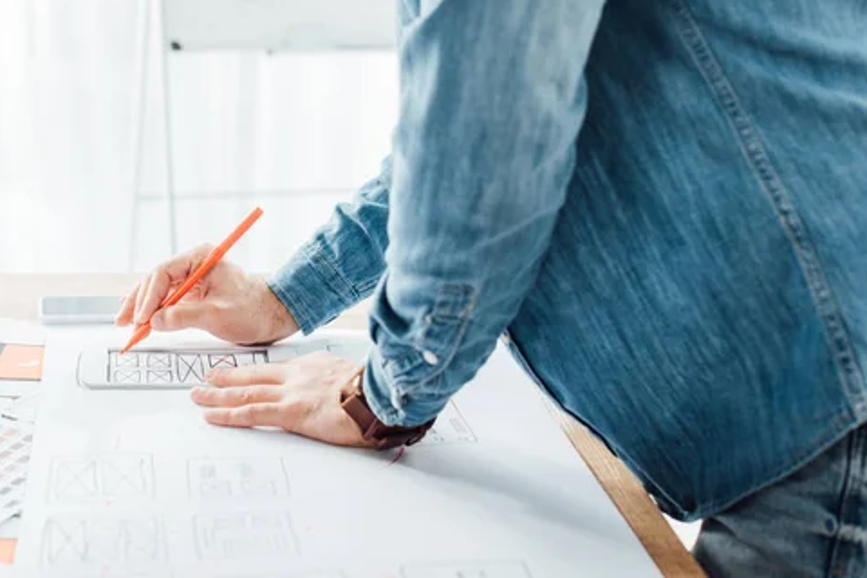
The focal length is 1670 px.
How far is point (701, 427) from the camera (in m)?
1.55
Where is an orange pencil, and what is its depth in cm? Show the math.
Pixel: (197, 273)
Edge pixels: (121, 353), (261, 208)
Size in the image = sqrt((261 - 121)^2 + (353 - 208)^2) = 202 px
Real size: about 23.0 cm
Depth = focal length * real size / size in the image = 1670 * 23.0 / 202 = 190.1 cm
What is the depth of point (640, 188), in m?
1.52
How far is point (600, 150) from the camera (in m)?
1.53
